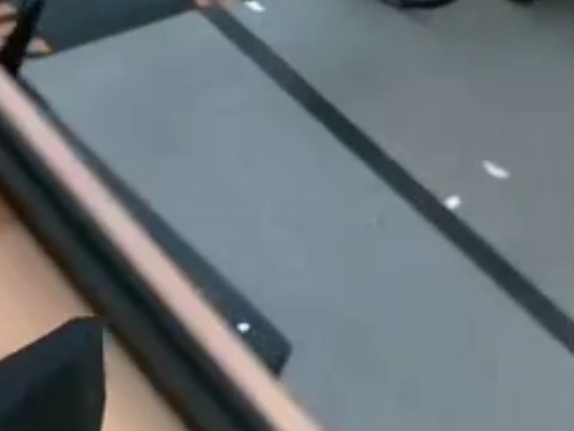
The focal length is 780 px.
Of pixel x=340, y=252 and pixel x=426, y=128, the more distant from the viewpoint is pixel x=426, y=128.
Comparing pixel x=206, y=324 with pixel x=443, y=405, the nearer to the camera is pixel x=206, y=324.
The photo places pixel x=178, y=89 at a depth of 1.6 meters.
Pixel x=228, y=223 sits 1.4 meters from the camera.
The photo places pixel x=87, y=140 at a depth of 1.5 meters.
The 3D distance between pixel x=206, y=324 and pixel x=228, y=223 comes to 1.1 meters.
